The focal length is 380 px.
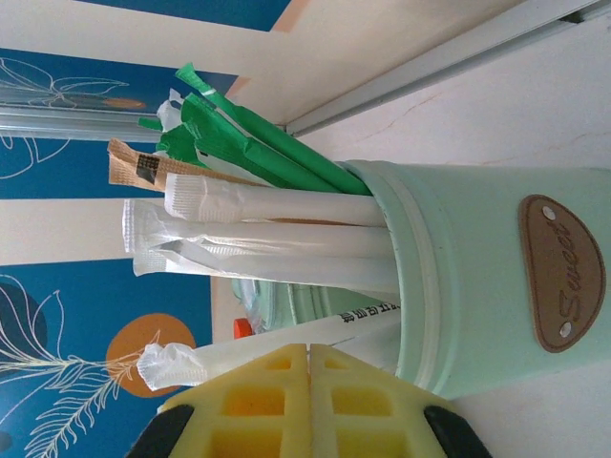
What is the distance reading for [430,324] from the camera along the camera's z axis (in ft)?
0.37

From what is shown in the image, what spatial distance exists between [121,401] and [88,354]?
10.9 cm

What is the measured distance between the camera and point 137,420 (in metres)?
0.70

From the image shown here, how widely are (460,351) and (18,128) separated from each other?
708 millimetres

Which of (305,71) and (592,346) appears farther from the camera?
(305,71)

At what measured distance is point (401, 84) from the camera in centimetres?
37.2

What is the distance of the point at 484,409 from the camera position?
277 mm

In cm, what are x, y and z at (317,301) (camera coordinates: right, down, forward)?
(0.8, 4.0, 20.6)

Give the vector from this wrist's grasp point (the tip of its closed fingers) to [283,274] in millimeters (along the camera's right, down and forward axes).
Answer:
(-7, -20, 16)

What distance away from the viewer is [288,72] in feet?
1.38

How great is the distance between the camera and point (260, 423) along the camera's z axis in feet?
0.19

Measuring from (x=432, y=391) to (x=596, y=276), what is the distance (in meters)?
0.08

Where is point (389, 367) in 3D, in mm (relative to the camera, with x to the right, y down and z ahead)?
(28, 46, 123)

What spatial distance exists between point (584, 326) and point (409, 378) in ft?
0.26

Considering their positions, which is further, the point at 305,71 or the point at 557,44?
the point at 305,71

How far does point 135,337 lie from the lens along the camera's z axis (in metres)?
0.68

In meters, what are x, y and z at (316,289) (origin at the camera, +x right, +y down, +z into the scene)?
(0.007, 0.033, 0.208)

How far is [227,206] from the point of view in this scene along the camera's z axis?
0.10 m

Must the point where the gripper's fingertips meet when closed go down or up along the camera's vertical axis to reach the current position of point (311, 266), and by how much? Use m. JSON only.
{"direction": "up", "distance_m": 0.022}

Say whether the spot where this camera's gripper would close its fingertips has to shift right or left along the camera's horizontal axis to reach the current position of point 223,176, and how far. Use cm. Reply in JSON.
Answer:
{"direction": "left", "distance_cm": 2.4}

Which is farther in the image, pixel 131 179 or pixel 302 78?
pixel 302 78

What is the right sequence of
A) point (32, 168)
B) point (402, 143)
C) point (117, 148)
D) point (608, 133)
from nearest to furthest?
point (117, 148)
point (608, 133)
point (402, 143)
point (32, 168)

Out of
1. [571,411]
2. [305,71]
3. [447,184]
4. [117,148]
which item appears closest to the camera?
[117,148]

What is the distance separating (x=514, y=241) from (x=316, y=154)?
0.07 m

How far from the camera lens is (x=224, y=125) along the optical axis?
10.2 centimetres

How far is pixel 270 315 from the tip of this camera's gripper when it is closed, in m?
0.40

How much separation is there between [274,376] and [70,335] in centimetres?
71.7
